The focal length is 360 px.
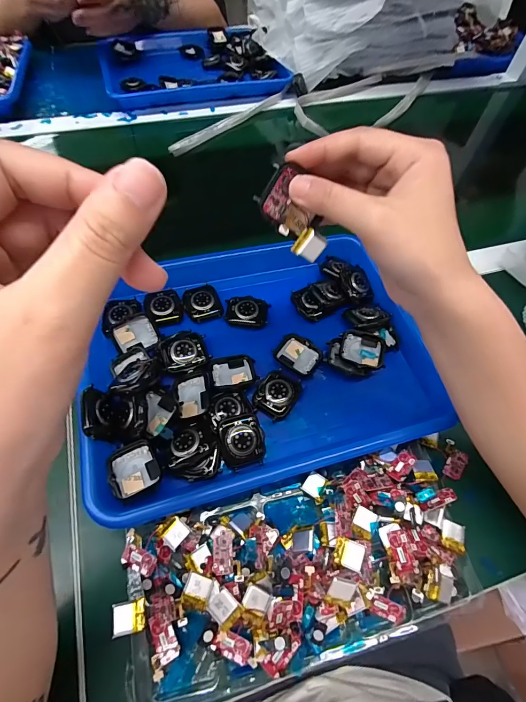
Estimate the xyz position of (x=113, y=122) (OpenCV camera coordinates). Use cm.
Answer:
(-24.6, -37.3, 58.9)

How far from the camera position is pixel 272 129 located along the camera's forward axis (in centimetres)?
83.3

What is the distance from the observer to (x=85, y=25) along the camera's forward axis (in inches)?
23.72

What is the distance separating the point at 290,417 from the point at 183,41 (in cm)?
79.7

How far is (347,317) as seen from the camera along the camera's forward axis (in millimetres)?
378

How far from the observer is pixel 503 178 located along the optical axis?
0.921m

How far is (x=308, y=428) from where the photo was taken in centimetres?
32.8

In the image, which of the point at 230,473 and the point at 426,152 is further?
the point at 230,473

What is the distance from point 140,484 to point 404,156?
0.288 m

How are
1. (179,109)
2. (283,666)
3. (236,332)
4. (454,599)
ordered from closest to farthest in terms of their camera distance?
(283,666) → (454,599) → (236,332) → (179,109)

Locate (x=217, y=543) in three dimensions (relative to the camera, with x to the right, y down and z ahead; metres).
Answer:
(-0.034, 0.144, 0.269)

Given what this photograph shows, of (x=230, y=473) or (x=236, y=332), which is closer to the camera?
(x=230, y=473)

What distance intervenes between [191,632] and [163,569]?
4.7 cm

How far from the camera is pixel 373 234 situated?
20.1 cm

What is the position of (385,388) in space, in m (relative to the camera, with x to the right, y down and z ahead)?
(0.121, 0.037, 0.356)

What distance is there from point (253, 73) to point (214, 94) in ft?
0.334

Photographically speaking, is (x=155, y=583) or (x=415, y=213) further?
(x=155, y=583)

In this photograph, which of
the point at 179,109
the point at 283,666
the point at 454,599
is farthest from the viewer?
the point at 179,109

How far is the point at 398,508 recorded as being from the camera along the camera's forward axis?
28.7 centimetres

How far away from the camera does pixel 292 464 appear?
1.028ft

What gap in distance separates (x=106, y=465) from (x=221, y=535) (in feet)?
0.345

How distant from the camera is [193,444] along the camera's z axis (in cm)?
29.5

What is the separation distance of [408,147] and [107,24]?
0.707 m
